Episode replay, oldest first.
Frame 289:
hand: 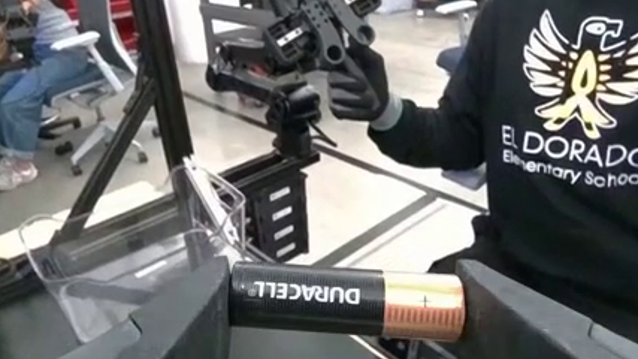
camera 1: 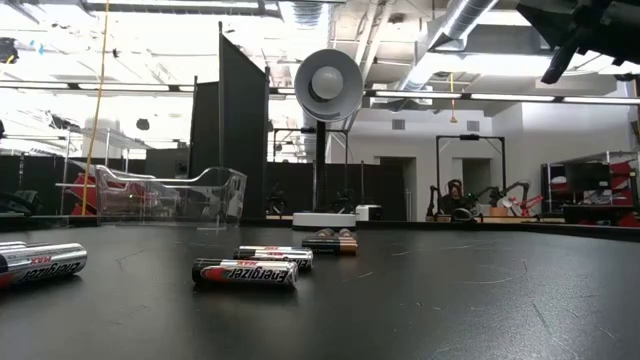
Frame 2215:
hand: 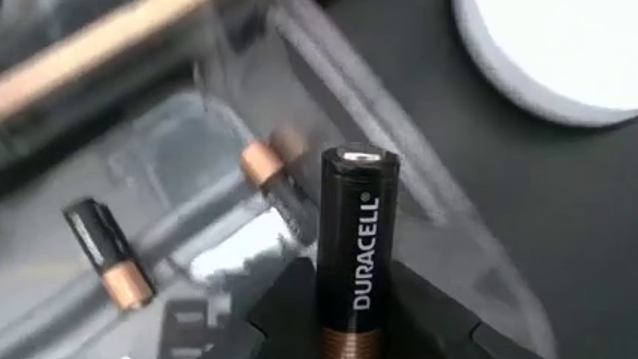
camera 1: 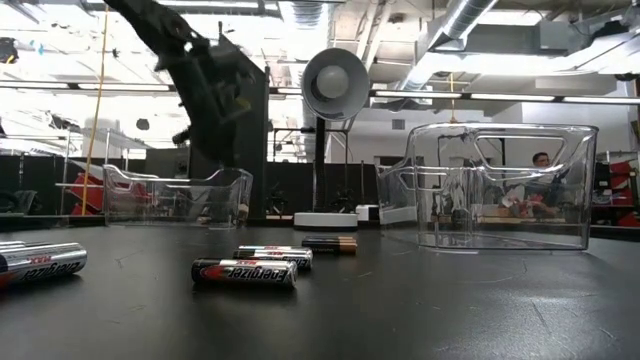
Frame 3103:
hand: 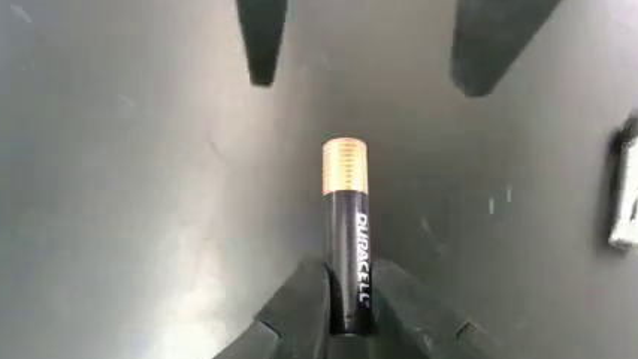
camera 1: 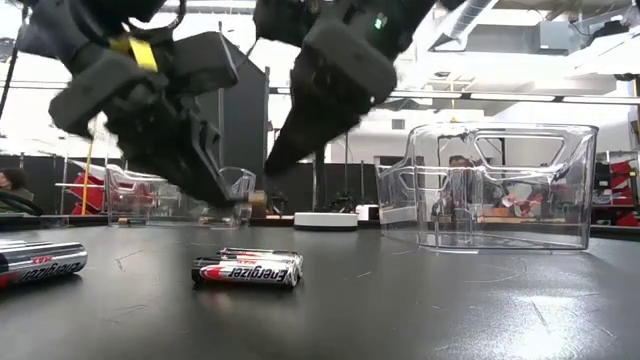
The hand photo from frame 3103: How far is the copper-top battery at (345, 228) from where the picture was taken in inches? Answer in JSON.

{"estimate_in": 4.1}

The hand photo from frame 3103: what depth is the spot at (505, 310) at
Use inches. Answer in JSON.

{"estimate_in": 5.7}

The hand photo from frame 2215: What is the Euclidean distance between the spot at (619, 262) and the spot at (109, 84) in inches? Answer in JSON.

{"estimate_in": 10.2}

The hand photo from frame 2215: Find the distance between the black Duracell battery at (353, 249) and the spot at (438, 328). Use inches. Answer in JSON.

{"estimate_in": 0.9}

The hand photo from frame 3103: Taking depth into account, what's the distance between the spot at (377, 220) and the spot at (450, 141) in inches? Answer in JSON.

{"estimate_in": 1.6}

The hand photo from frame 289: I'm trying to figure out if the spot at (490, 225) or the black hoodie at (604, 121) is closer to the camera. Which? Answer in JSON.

{"estimate": "black hoodie at (604, 121)"}

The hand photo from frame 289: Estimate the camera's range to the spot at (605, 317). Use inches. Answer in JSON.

{"estimate_in": 28.6}

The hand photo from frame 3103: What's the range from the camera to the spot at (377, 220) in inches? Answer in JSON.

{"estimate_in": 6.2}

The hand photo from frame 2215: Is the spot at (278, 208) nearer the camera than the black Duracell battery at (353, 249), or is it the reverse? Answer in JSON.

{"estimate": "black Duracell battery at (353, 249)"}

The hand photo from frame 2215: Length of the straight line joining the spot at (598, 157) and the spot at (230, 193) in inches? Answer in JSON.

{"estimate_in": 7.4}

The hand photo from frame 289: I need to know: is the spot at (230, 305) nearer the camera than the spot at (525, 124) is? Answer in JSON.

{"estimate": true}

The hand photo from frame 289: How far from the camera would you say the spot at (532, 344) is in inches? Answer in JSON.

{"estimate_in": 2.9}

